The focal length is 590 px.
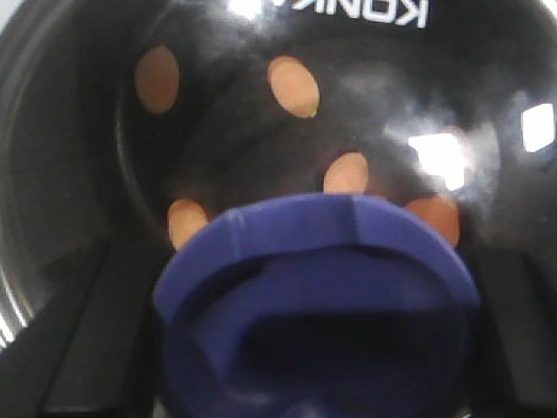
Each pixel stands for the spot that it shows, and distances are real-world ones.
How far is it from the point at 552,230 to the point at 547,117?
34 mm

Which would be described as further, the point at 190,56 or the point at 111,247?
the point at 190,56

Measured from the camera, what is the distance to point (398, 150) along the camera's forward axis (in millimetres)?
232

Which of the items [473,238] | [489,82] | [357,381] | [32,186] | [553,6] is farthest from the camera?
[473,238]

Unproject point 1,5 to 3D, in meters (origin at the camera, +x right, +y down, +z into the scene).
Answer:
(-0.105, -0.077, 0.228)

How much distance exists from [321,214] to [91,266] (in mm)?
41

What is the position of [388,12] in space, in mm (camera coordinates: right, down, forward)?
(40, -72, 213)

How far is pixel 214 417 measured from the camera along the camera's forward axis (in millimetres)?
108

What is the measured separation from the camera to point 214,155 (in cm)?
23.7

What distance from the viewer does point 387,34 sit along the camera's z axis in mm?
218

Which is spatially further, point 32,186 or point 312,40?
point 312,40

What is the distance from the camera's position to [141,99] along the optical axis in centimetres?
22.8

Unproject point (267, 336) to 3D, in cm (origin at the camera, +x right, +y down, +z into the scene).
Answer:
(-0.2, 2.1, 10.4)

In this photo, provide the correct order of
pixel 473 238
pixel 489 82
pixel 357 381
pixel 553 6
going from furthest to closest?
pixel 473 238 → pixel 489 82 → pixel 553 6 → pixel 357 381

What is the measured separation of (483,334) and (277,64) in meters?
0.151

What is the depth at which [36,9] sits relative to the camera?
0.471 feet

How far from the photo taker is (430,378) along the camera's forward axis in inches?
4.14

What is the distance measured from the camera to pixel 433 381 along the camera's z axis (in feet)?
0.345

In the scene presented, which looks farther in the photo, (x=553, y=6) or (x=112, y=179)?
(x=112, y=179)

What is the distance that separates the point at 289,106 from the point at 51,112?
0.090 meters

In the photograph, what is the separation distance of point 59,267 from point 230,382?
0.283 ft

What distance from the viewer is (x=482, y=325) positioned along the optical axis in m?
0.101
